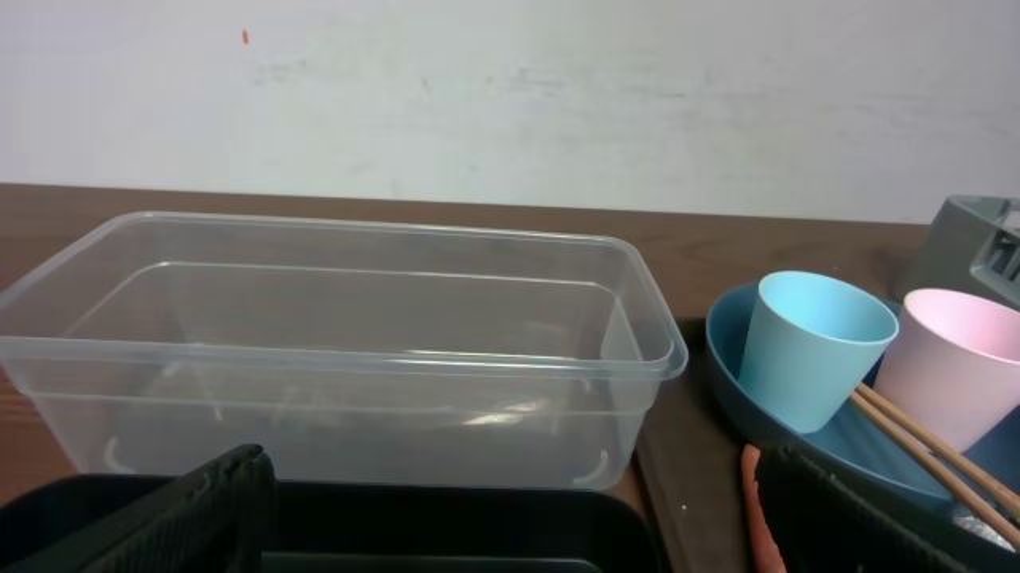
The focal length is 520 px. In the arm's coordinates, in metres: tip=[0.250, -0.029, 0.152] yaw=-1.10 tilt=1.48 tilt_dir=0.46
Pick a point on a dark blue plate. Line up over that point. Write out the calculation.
Dark blue plate: pixel (851, 443)
Spot straight below the gripper: below the image
Error right in the image ≈ 0.231 m
Error up in the image ≈ 0.163 m
Image right, in the arm's axes = (cos(yaw), sin(yaw)) = (cos(-1.10), sin(-1.10)) = (0.454, -0.891)
Image up, in the arm's axes = (-sin(yaw), cos(yaw)) = (0.891, 0.454)
Move = error right · image right + error up · image up = 0.231 · (0.454, -0.891) + 0.163 · (0.891, 0.454) = (0.250, -0.132) m
New position = tip + move = (0.250, -0.029) + (0.250, -0.132) = (0.500, -0.161) m
Distance to move = √(0.250² + (-0.132)²) = 0.283 m
Lined up before moving (within 0.02 m)? 0.283 ≥ 0.02, so no
